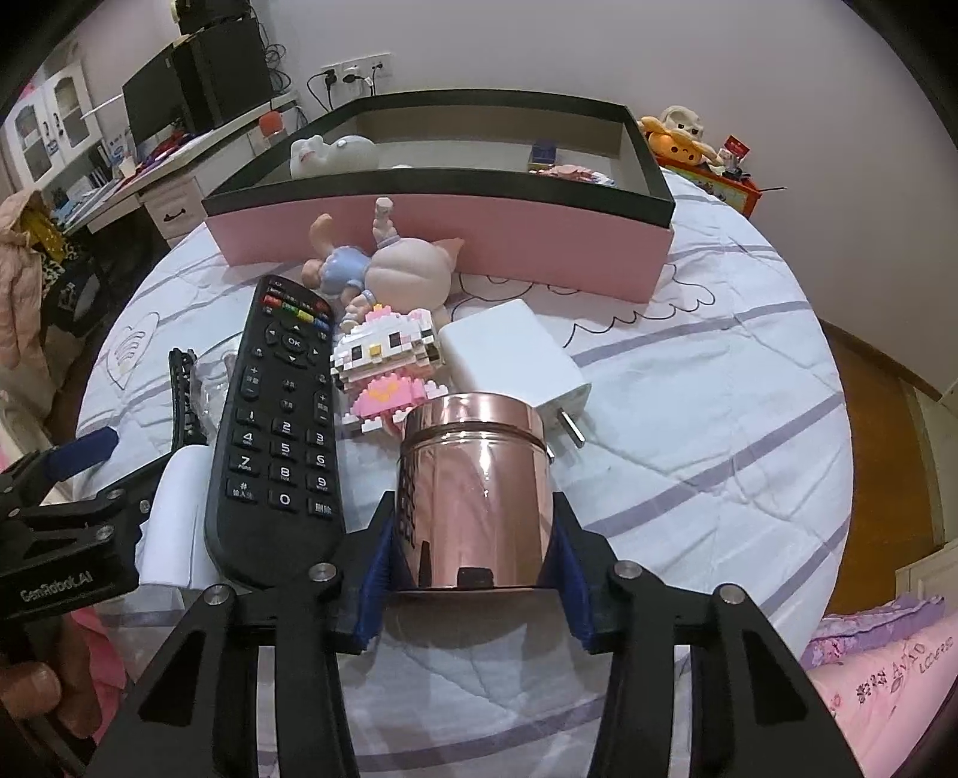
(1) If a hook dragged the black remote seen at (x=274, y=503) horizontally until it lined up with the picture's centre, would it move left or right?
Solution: Right.
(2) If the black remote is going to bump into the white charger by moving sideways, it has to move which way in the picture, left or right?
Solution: Right.
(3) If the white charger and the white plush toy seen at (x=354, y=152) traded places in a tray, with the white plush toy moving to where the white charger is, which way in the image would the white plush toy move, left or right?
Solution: Right.
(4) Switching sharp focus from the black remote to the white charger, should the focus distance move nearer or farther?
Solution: Farther.
